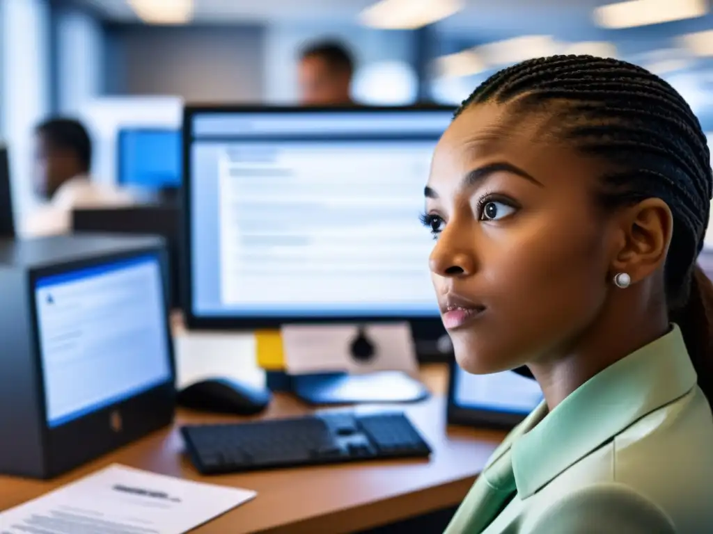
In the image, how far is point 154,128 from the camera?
14.2 ft

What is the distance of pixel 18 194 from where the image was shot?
571 centimetres

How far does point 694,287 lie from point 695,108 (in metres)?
0.15

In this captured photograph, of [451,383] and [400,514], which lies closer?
[400,514]

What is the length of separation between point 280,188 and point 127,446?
453mm

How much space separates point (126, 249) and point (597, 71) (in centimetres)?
72

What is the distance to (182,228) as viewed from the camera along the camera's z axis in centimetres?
137

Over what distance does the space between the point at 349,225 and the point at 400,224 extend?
79 mm

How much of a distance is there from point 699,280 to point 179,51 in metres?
8.12

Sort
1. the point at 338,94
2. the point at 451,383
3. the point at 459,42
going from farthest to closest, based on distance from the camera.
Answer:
the point at 459,42
the point at 338,94
the point at 451,383

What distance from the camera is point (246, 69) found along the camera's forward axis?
8.38 m

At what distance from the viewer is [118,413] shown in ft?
3.67

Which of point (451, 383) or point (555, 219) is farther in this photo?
point (451, 383)

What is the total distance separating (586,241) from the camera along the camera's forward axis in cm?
59

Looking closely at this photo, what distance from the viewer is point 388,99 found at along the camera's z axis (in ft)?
27.4

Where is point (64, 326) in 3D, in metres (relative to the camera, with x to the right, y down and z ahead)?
(-0.34, 0.07, 1.04)

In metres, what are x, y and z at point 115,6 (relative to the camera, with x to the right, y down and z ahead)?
(-2.03, -2.20, 7.44)

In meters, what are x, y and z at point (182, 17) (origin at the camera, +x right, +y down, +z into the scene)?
(-1.58, -2.26, 7.96)

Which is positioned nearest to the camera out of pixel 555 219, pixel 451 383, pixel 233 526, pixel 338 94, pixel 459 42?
pixel 555 219

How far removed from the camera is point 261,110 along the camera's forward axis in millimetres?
1356

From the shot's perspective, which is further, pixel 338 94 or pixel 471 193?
pixel 338 94

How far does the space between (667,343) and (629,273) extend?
67 mm

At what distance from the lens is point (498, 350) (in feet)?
2.08
